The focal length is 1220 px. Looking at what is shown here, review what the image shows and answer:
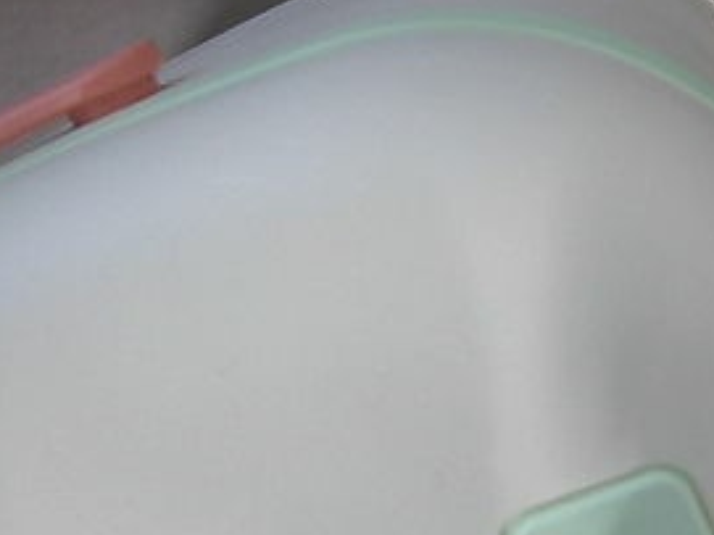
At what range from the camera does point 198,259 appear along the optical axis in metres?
0.154

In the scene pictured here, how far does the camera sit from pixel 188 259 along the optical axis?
0.154 metres

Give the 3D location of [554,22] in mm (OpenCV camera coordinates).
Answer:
(26, -33, 159)

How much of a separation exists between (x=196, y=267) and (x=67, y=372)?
0.022m

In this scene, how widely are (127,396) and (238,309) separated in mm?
19

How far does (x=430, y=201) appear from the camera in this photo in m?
0.145

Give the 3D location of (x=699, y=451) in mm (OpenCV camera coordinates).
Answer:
(42, 23, 146)

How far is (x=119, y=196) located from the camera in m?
0.161

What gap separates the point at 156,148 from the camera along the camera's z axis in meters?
0.163

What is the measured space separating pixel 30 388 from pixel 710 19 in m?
0.161

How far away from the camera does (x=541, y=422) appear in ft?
0.483

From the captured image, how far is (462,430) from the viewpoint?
150 mm

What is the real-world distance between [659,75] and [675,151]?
0.013m

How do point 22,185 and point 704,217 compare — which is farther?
point 22,185

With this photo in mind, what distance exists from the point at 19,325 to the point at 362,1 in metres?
0.083

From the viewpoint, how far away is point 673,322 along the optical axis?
14.3cm

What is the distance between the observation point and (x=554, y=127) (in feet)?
0.476

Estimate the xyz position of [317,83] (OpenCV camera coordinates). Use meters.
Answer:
(-0.005, -0.023, 0.157)

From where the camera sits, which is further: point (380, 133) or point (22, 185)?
point (22, 185)
